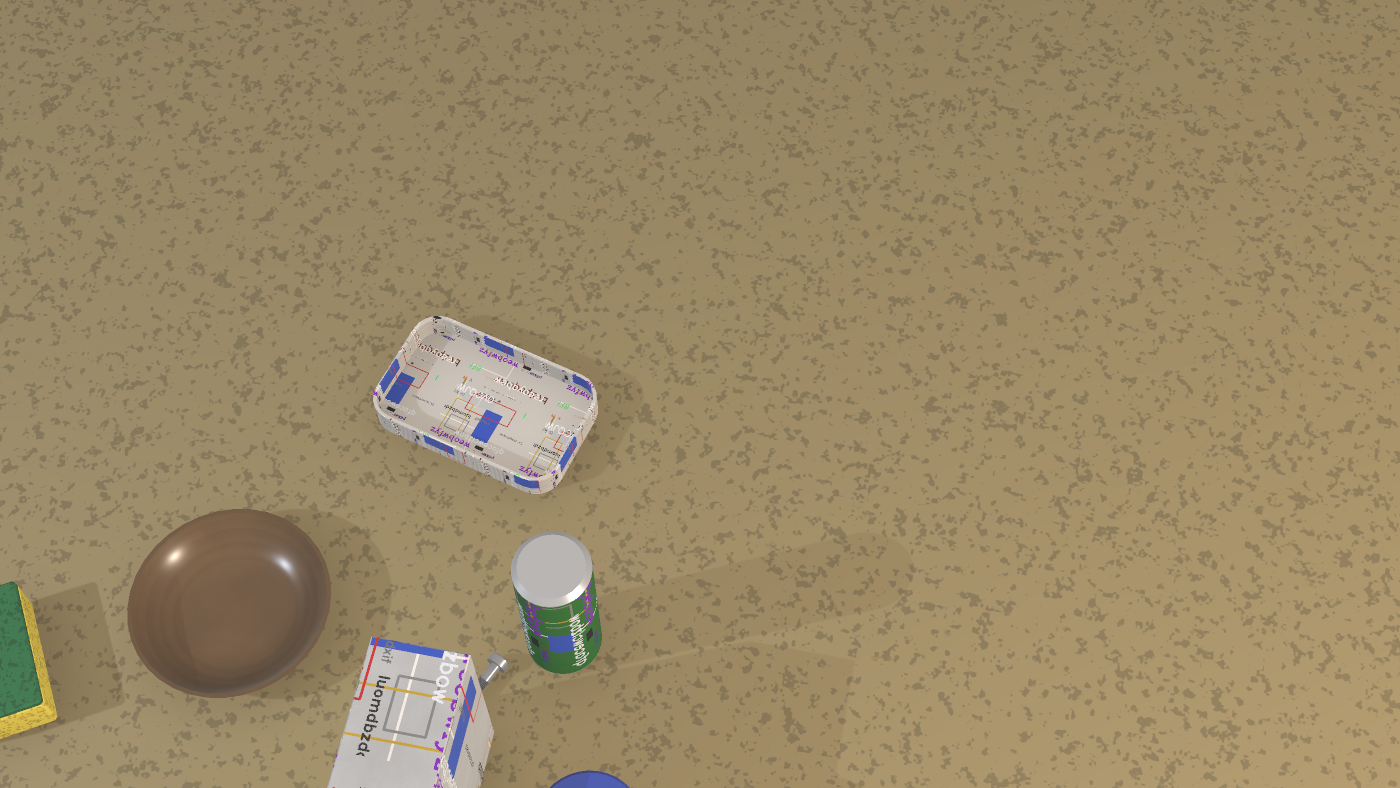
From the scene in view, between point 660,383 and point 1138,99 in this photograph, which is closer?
point 660,383

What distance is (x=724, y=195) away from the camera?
154.7cm

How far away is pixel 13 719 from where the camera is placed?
131.6 cm

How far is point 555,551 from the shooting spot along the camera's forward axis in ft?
4.121

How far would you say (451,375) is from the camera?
1467 millimetres

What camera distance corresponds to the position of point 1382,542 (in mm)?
1402

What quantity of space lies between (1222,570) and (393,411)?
62.0cm

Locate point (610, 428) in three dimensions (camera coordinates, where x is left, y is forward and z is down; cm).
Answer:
(6.7, 144.9, 2.6)

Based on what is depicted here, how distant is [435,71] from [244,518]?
432mm

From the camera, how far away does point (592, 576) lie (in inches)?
49.53

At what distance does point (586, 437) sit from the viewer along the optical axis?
1.445 meters

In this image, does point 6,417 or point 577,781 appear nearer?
point 577,781

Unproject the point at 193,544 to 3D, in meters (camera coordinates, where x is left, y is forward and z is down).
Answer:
(0.364, 1.388, 0.108)

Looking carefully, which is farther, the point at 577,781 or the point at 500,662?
the point at 500,662

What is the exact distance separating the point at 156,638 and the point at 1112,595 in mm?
678

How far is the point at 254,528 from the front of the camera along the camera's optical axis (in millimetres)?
1391

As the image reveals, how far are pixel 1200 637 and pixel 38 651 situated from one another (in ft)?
2.680

